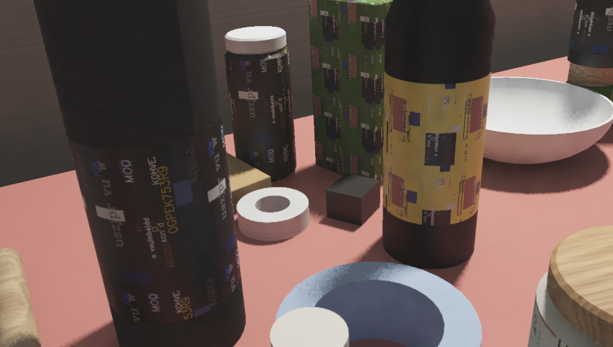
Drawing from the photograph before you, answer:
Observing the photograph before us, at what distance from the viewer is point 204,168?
319 mm

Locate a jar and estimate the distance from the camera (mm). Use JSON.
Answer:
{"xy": [261, 99], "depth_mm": 552}

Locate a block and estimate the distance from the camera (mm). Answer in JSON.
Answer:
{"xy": [353, 199], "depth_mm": 503}

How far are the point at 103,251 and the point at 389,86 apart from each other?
0.221 meters

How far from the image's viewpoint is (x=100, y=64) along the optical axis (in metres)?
0.275

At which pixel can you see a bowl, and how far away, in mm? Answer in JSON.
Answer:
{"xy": [542, 116], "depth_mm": 684}

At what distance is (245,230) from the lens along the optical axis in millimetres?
503

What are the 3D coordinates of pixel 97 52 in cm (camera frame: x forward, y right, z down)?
(27.3, -10.0, -5.8)

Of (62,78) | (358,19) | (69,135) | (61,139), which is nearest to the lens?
(62,78)

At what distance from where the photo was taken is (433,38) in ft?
1.215

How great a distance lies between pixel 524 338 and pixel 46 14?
1.116 feet

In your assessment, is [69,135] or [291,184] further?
[291,184]

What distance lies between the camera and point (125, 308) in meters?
0.346

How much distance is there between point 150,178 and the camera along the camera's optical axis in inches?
11.94

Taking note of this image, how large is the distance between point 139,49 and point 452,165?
9.23 inches

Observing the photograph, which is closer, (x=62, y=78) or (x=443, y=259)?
(x=62, y=78)

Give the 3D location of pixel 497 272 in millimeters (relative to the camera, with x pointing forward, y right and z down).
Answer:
(439, 147, 76)

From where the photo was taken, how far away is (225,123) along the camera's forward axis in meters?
0.829

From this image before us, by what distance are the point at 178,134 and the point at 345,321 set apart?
0.539 feet

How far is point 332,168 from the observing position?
611 mm
